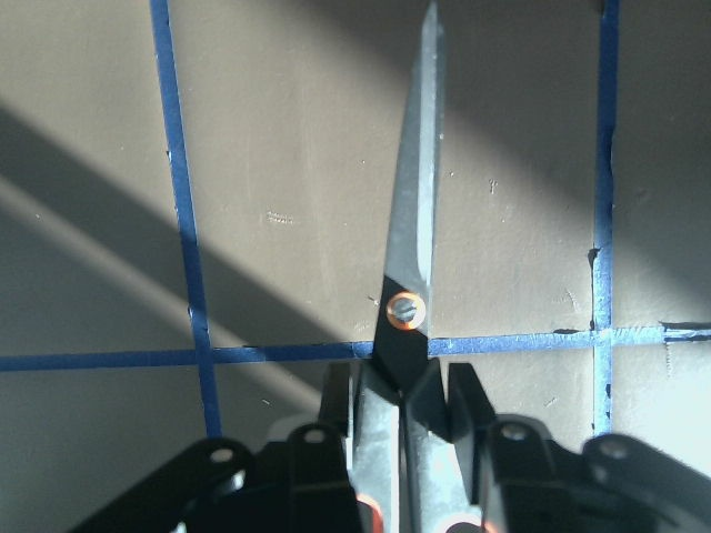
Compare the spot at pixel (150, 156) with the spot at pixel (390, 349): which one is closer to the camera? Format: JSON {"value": "spot at pixel (390, 349)"}
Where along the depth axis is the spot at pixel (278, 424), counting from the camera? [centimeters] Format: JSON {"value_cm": 31.8}
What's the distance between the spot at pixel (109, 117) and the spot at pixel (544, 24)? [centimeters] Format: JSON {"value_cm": 24.2}
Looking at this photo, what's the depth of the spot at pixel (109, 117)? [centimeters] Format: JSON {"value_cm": 29.1}
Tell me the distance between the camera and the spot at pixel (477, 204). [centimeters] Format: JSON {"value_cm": 28.9}
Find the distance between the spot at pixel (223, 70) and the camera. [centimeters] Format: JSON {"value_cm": 28.3}
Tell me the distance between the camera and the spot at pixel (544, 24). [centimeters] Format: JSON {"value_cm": 27.1}
